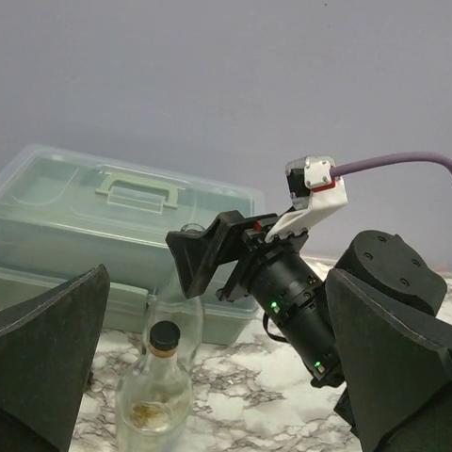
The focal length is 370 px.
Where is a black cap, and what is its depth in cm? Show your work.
Position in the image: (165, 334)
Endpoints: (165, 320), (165, 350)
Apparent size = 350 - 320 = 30 px
Real size ≈ 2.8 cm
Depth = focal length × real size / apparent size = 370 × 2.8 / 30 = 34.5 cm
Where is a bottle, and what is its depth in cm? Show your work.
Position in the image: (153, 393)
Endpoints: (118, 386), (191, 386)
Apparent size = 191 - 118 = 73 px
Real size ≈ 8.1 cm
Depth = focal length × real size / apparent size = 370 × 8.1 / 73 = 41.1 cm
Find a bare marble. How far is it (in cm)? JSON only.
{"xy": [252, 407], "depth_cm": 56.8}
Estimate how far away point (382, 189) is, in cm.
76.6
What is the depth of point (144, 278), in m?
0.53
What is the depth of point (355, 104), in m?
0.64
